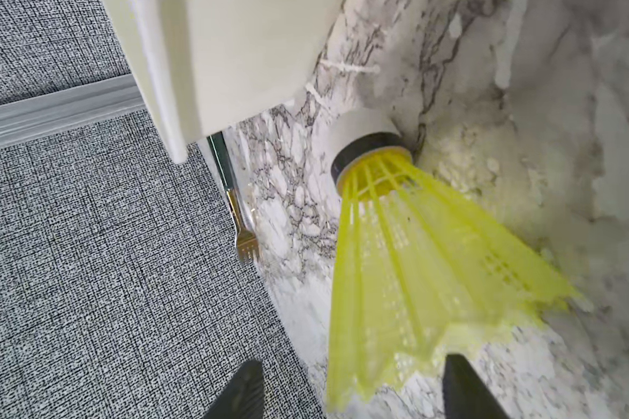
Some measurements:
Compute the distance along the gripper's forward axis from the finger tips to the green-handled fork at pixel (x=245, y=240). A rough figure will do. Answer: 0.29 m.
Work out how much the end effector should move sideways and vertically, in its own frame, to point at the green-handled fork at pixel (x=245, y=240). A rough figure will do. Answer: 0.13 m to the left and 0.17 m down.
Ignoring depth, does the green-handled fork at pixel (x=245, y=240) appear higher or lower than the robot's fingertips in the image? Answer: Higher.
